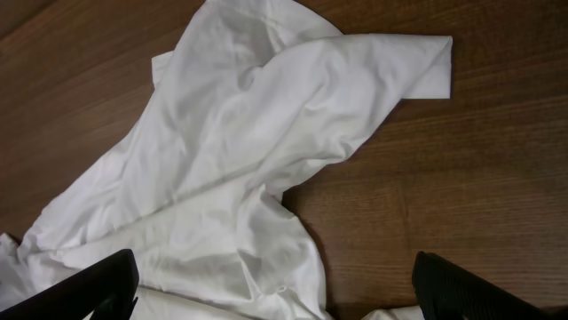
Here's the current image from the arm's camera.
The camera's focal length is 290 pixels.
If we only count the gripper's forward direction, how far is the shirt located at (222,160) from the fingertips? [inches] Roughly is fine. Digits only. 7
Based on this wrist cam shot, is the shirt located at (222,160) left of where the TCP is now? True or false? true
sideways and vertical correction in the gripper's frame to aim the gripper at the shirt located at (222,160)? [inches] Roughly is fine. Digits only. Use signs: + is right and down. -2, 2
